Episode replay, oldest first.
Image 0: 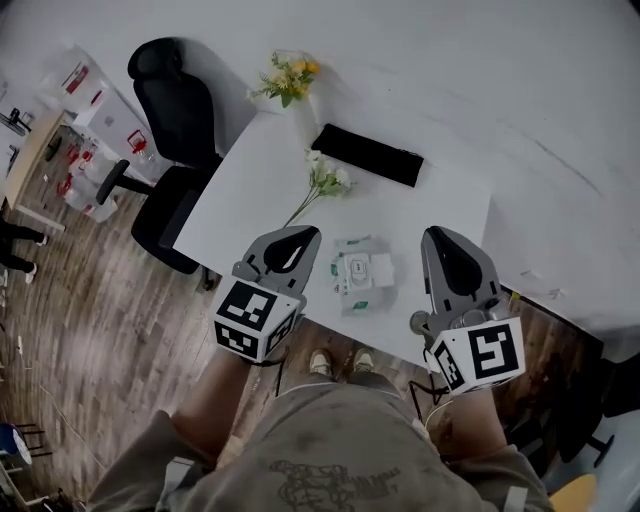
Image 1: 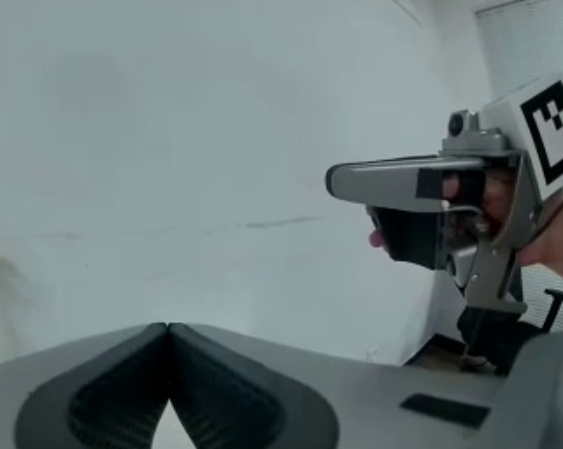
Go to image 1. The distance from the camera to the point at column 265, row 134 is 67.7 cm.
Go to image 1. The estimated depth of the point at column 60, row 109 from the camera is 34.3 cm.
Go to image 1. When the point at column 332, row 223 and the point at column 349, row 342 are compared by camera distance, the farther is the point at column 349, row 342.
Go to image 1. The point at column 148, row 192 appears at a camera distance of 49.4 cm.
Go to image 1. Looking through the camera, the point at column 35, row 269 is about 36.0 cm away.
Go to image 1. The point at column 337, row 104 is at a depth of 85.9 cm.
